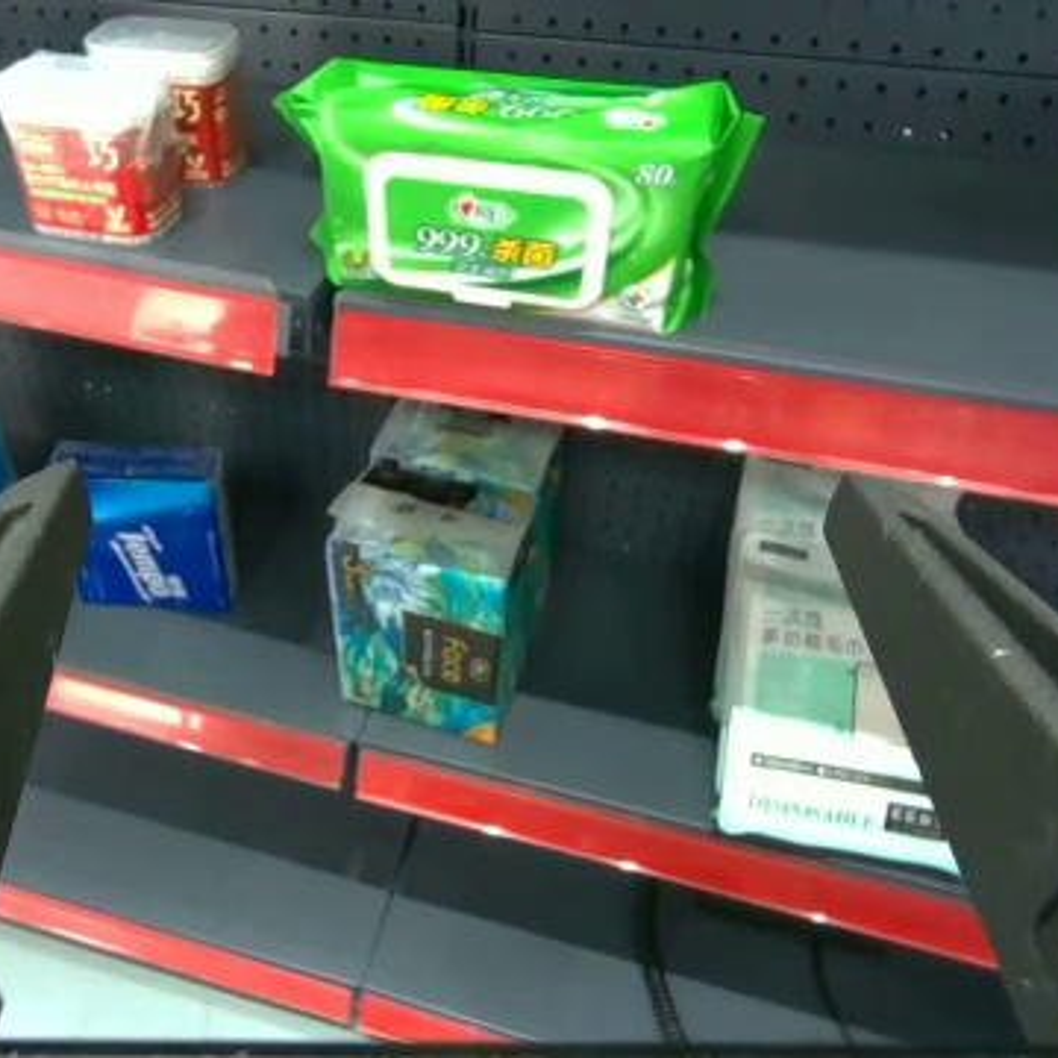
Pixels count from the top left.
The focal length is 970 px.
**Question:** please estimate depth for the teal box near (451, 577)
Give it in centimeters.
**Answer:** around 63.8 cm

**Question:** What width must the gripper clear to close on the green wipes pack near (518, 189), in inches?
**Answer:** around 4.1 in

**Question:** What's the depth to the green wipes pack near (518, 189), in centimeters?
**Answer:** around 42.4 cm

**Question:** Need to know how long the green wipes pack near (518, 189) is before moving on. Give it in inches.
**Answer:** around 7.2 in

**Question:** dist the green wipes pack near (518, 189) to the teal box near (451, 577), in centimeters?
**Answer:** around 27.9 cm

